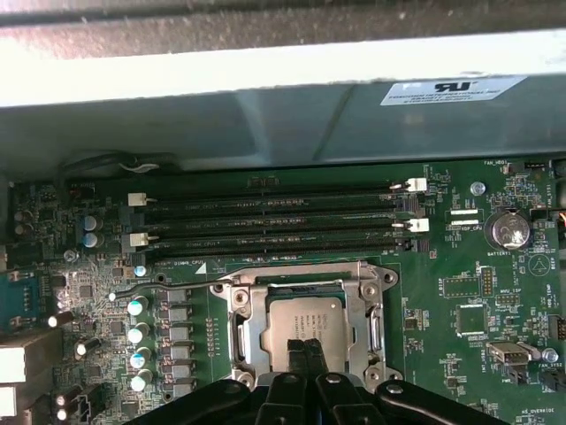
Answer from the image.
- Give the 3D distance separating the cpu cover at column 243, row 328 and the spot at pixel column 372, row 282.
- Approx. 7.4 cm.
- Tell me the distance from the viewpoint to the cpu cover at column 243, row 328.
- Approx. 18.7 cm.
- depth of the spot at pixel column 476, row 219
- Approx. 19.4 cm.
